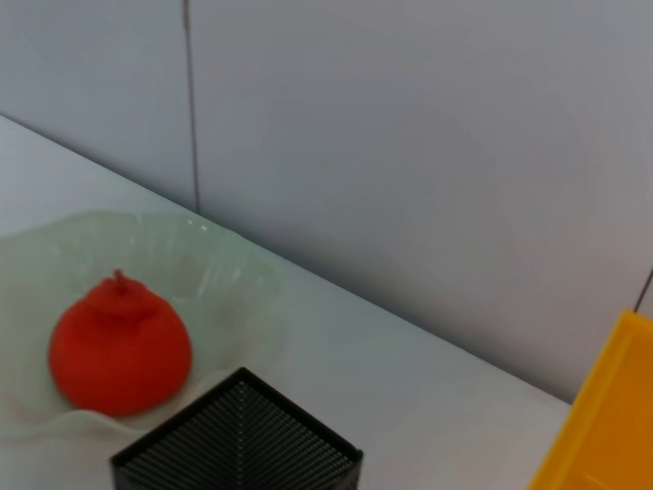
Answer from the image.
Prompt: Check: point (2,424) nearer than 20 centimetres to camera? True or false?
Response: False

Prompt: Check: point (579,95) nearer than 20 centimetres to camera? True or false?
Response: False

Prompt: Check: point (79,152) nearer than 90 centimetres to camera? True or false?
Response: True

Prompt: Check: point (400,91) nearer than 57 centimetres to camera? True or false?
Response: True

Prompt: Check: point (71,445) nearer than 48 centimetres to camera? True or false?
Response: True

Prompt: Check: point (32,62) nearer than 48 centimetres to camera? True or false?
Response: False

